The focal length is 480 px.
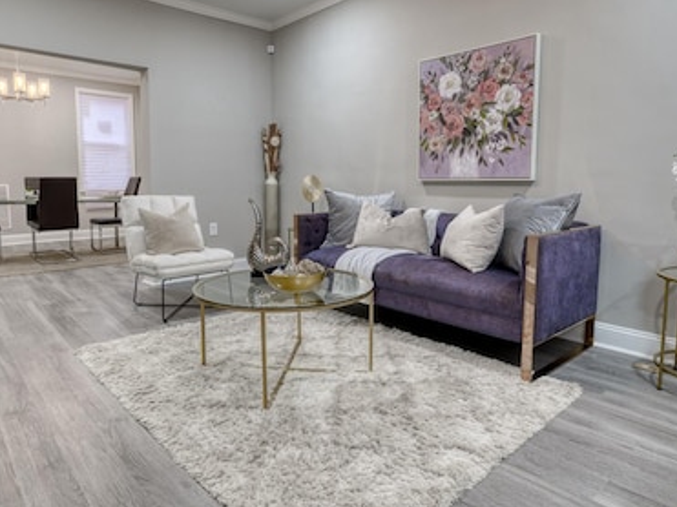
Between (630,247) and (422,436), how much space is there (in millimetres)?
1720

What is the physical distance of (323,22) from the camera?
4.33m

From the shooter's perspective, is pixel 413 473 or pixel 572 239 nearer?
pixel 413 473

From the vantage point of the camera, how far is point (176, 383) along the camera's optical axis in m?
2.29

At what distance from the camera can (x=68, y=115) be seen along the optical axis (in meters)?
6.79

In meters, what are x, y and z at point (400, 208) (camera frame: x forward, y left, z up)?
(3.83, -0.50, 0.37)

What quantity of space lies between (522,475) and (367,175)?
2884 mm

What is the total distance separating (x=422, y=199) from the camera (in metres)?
3.72

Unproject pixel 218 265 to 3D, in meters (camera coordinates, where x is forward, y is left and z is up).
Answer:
(3.47, 0.88, -0.08)

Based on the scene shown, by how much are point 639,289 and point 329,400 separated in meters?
1.85

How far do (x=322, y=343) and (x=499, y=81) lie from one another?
2.04m

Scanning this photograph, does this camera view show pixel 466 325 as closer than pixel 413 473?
No

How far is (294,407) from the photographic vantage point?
6.76 ft

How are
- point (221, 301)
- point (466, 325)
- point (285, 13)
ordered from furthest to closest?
point (285, 13) → point (466, 325) → point (221, 301)

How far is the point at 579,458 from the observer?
175 centimetres

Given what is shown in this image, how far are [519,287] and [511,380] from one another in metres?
0.45

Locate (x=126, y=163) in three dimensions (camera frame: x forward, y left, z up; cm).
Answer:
(746, 336, 145)

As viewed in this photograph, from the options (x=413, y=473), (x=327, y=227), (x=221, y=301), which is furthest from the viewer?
(x=327, y=227)

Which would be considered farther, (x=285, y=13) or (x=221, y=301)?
(x=285, y=13)

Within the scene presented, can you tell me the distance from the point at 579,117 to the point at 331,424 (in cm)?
224

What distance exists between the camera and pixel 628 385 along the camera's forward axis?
2338 millimetres

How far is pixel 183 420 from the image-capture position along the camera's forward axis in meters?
1.97

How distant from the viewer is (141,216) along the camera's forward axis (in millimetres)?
3434
